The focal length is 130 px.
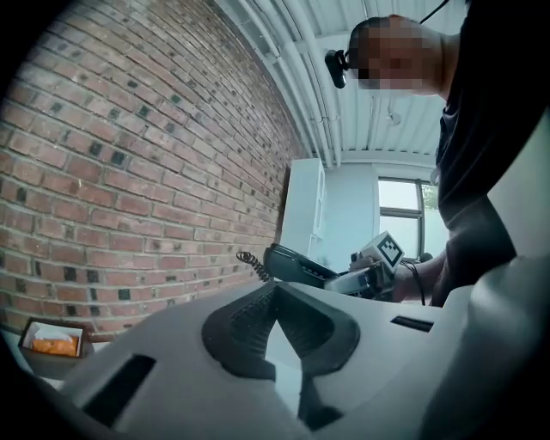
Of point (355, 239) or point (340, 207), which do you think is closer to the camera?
point (355, 239)

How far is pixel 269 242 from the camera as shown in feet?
3.396

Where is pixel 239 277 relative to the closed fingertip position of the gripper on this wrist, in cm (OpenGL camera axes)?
(-22.3, -31.5, -63.2)

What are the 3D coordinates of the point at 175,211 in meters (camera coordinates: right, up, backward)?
(-0.361, 0.020, -0.410)

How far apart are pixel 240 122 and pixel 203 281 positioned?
2.808 feet

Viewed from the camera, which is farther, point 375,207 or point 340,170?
point 340,170

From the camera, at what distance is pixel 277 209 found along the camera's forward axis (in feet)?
3.636

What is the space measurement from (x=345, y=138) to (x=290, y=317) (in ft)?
8.394

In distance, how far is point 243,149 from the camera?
2.251 feet

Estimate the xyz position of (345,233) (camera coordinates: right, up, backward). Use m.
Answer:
(1.134, -0.254, -1.897)

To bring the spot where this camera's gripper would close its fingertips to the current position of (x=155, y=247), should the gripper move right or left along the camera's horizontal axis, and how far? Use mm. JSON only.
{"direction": "left", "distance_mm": 416}

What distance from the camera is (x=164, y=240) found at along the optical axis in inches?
14.86

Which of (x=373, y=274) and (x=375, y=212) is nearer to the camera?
(x=373, y=274)

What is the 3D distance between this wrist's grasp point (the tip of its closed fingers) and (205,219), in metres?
0.522

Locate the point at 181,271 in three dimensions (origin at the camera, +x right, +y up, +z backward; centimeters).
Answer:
(-37.0, -21.6, -43.4)

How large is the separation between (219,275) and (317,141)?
1.947 meters

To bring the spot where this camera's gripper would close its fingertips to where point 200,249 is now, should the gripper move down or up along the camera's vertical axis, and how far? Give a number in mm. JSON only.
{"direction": "down", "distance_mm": 88}

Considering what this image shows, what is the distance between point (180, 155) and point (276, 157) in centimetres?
77.2

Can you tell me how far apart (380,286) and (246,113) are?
967 mm

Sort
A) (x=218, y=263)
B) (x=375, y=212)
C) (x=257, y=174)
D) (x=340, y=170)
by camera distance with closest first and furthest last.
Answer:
1. (x=218, y=263)
2. (x=257, y=174)
3. (x=375, y=212)
4. (x=340, y=170)

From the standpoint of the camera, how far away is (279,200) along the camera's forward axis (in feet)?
3.716

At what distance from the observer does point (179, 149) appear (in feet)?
1.268

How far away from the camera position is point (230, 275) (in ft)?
2.220

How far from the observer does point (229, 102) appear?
534mm

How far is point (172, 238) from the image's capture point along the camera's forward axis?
403mm

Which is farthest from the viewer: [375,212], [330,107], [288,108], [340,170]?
[340,170]

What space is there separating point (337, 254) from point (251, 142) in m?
1.912
